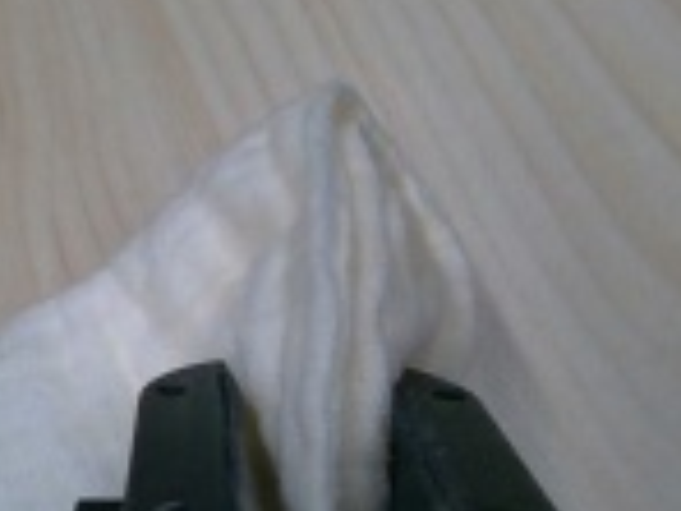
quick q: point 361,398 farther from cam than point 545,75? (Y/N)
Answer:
N.
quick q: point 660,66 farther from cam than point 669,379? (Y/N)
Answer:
Y.
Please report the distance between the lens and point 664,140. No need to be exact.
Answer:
0.17 m.
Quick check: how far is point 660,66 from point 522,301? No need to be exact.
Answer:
0.05 m.
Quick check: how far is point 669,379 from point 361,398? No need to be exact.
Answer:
0.07 m.
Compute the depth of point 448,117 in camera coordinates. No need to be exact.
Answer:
0.17 m.
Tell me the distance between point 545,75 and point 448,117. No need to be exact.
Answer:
0.02 m.
